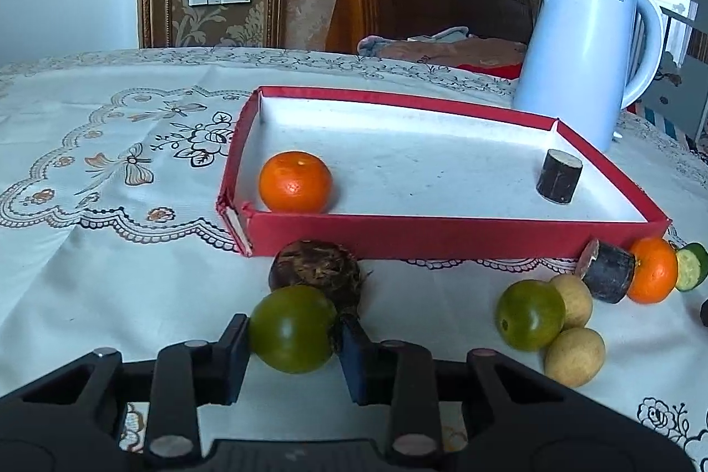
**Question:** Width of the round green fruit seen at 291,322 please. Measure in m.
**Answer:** 0.028 m or so.

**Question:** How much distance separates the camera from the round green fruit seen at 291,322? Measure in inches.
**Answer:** 5.4 in, roughly.

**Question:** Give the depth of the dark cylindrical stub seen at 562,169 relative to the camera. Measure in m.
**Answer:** Looks like 0.274 m.

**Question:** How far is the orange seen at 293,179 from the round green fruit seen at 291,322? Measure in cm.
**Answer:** ~10.9 cm

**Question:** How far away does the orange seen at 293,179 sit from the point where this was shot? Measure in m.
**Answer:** Estimated at 0.231 m.

